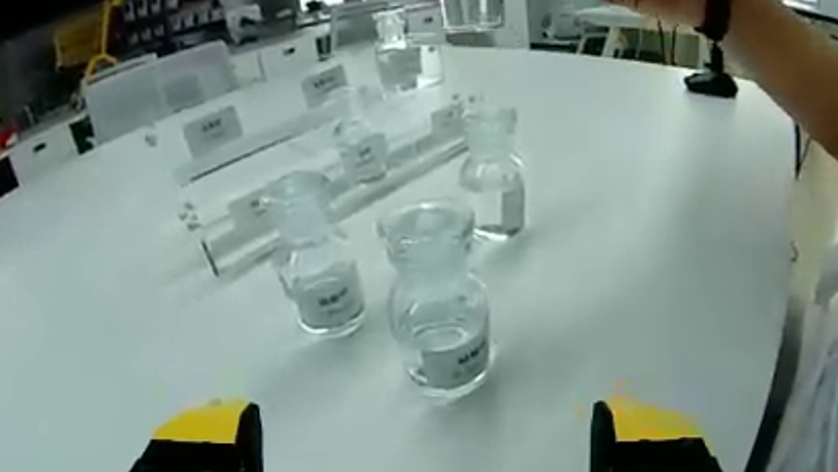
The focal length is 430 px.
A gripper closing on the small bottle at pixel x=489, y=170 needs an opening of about four centimetres.
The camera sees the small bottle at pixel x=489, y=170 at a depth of twenty-nine centimetres.
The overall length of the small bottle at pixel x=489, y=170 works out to nine centimetres.
